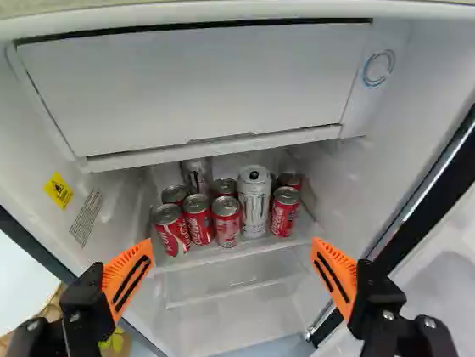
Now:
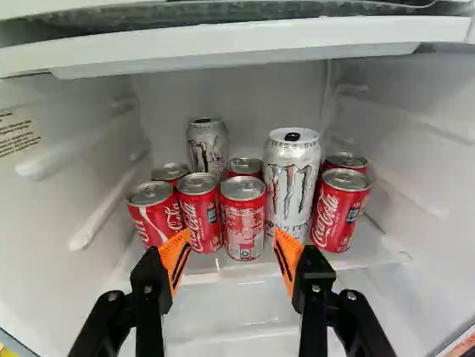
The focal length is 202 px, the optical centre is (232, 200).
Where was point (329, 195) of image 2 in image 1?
[277, 206]
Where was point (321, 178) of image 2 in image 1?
[273, 195]
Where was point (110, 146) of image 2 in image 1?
[129, 179]
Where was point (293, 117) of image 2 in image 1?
hidden
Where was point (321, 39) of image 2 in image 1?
[262, 146]
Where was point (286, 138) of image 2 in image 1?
[250, 176]
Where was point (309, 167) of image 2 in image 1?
[264, 194]
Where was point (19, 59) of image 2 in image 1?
[105, 167]
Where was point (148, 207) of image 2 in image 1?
[168, 225]
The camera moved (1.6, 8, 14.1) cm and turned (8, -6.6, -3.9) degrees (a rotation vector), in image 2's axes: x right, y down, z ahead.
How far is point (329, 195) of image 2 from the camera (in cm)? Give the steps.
Match in image 1: (277, 206)
Lens distortion: small
Corrected for the turn = (277, 206) rotated by (-8, 6.6, 3.9) degrees = (302, 239)
Disparity in y = 239 - 195 = 44 px
Pixels from centre = 239 - 200 = 39 px
Depth = (focal length * move down - pixels from centre * move ahead) / disparity = (202 * 8 - 39 * 14.1) / 44 = (1616 - 549.9) / 44 = 1066.1 / 44 = 24.2 cm
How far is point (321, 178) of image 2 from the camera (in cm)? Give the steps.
Match in image 1: (273, 195)
Lens distortion: small
Corrected for the turn = (273, 195) rotated by (-8, 6.6, 3.9) degrees = (298, 227)
Disparity in y = 227 - 178 = 49 px
Pixels from centre = 227 - 200 = 27 px
Depth = (focal length * move down - pixels from centre * move ahead) / disparity = (202 * 8 - 27 * 14.1) / 49 = (1616 - 380.7) / 49 = 1235.3 / 49 = 25.2 cm
